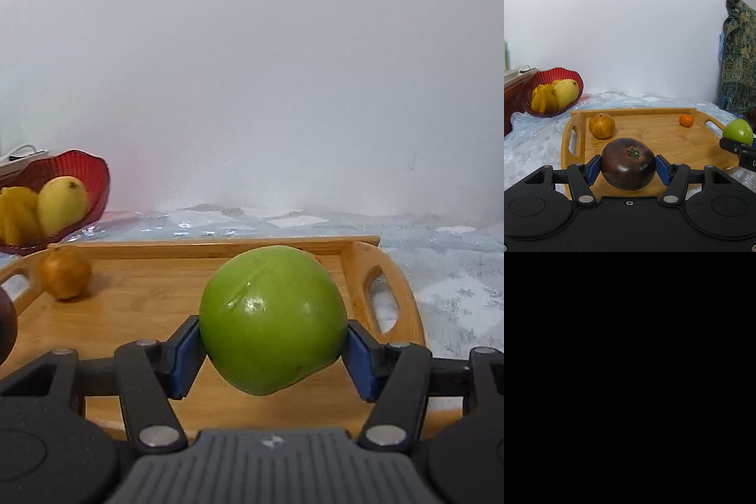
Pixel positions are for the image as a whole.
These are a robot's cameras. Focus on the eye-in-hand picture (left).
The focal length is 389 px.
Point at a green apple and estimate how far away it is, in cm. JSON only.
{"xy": [274, 318], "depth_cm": 11.2}
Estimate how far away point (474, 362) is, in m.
0.082
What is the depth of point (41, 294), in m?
0.329
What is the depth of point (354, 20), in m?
0.553
